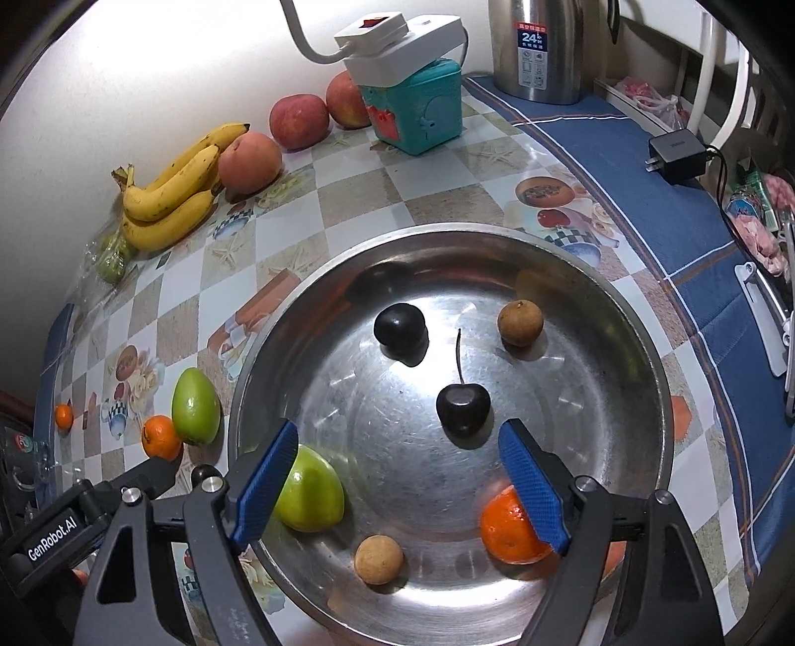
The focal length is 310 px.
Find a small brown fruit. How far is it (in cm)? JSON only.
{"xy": [520, 321], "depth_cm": 14.9}
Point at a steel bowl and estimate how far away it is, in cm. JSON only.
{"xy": [589, 389], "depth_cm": 14.5}
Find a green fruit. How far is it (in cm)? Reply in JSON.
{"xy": [310, 503], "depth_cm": 12.5}
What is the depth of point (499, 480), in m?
0.142
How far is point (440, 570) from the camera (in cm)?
12.8
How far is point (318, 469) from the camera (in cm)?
13.6
